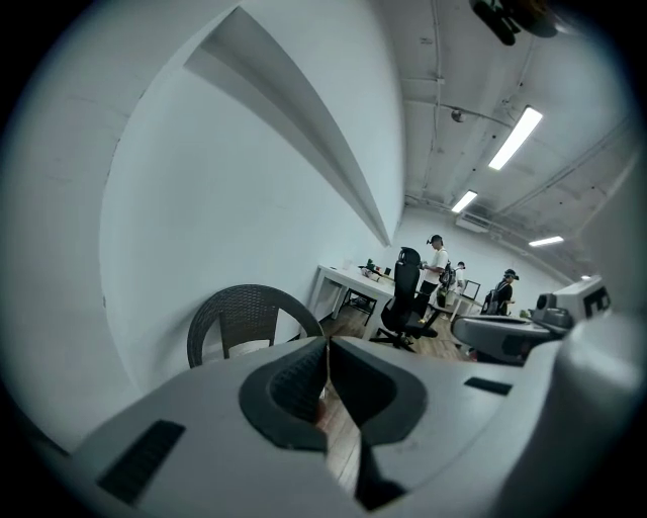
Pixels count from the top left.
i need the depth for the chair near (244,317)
60.7 cm, roughly.
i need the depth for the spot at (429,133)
177.7 cm, roughly.
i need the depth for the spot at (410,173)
310.5 cm, roughly.
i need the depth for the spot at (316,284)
125.1 cm, roughly.
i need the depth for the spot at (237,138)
39.9 cm, roughly.
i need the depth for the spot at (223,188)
44.1 cm, roughly.
